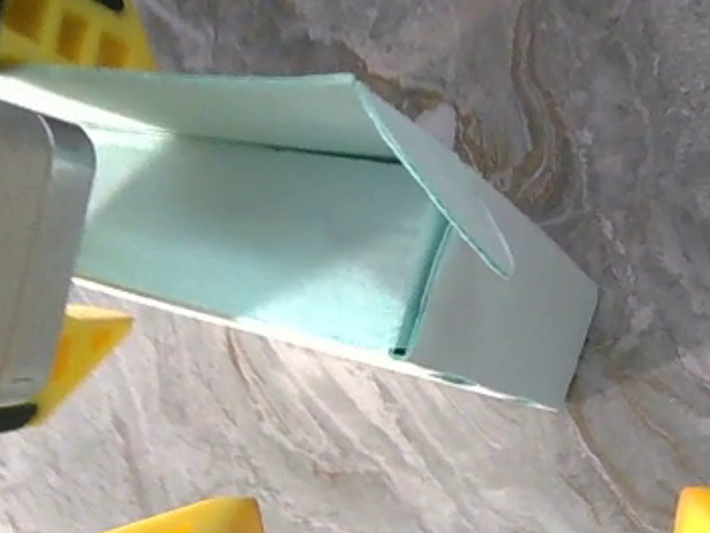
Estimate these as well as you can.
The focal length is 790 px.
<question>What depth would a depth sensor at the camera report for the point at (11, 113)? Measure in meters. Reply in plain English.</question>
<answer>The point at (11, 113) is at a depth of 0.104 meters.</answer>
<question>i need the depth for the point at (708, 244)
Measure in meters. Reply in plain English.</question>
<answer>The distance from the camera to the point at (708, 244) comes out to 0.225 meters.</answer>
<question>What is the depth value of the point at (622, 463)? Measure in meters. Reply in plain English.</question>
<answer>The point at (622, 463) is at a depth of 0.220 meters.</answer>
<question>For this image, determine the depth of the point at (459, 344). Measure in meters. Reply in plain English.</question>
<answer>From the look of it, the point at (459, 344) is 0.166 meters from the camera.</answer>
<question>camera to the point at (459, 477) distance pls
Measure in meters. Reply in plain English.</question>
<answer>Looking through the camera, the point at (459, 477) is about 0.245 meters away.</answer>
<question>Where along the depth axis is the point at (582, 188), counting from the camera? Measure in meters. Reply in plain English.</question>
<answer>In camera coordinates, the point at (582, 188) has a depth of 0.251 meters.</answer>
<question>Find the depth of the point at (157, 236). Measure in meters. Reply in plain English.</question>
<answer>The camera is separated from the point at (157, 236) by 0.190 meters.</answer>
